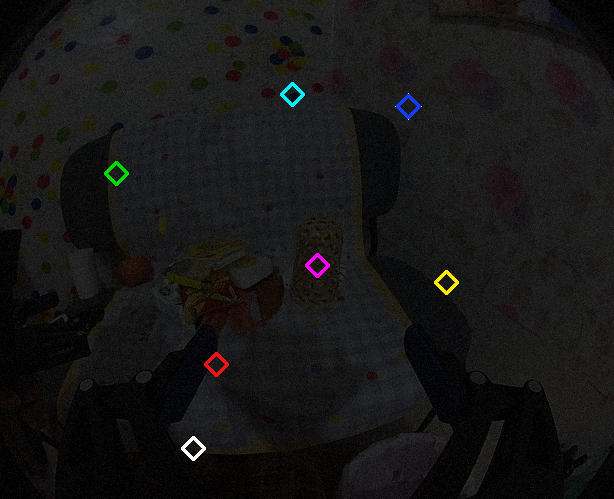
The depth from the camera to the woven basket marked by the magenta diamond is 32.6 centimeters.
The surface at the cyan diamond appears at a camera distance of 63.0 centimeters.
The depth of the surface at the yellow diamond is 57.5 centimeters.
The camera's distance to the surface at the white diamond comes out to 17.0 centimeters.
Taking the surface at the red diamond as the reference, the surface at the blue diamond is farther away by 24.7 centimeters.
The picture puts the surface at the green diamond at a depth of 32.9 centimeters.
